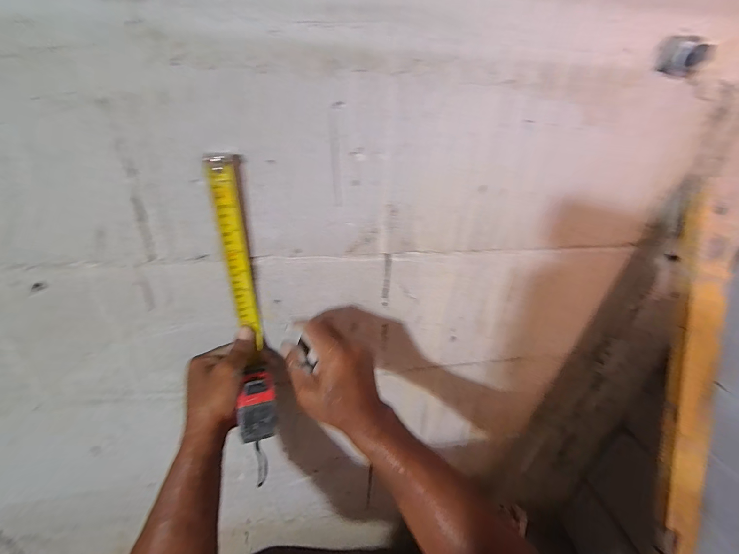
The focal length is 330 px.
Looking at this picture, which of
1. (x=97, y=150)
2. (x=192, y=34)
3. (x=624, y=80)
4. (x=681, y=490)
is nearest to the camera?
(x=192, y=34)

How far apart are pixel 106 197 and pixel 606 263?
0.603m

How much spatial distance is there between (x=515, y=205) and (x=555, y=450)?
60.8 centimetres

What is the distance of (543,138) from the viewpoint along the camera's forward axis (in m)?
0.348

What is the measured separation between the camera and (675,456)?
0.437 m

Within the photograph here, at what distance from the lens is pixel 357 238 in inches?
14.78

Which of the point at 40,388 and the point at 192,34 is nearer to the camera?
the point at 192,34

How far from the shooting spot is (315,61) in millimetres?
285

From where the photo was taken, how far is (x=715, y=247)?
1.316 feet

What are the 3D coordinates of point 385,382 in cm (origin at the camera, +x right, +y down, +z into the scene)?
(2.5, 16.3, 50.9)

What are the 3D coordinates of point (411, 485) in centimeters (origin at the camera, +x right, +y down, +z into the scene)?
(3.8, 18.9, 29.9)

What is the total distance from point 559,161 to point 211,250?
15.56 inches

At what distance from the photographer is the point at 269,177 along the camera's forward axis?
327mm

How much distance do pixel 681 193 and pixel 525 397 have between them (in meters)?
0.386

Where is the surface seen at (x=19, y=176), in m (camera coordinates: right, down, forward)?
(-0.320, -0.092, 0.302)

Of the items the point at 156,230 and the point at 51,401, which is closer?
the point at 156,230

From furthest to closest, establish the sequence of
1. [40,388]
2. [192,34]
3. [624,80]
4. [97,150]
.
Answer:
[40,388], [624,80], [97,150], [192,34]

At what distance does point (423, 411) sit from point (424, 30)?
522 mm

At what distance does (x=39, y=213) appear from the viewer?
0.317 meters

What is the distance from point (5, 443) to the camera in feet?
1.471

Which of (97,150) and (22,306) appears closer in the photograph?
(97,150)

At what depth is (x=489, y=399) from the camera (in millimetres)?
574

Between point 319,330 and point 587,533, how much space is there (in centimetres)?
94.8
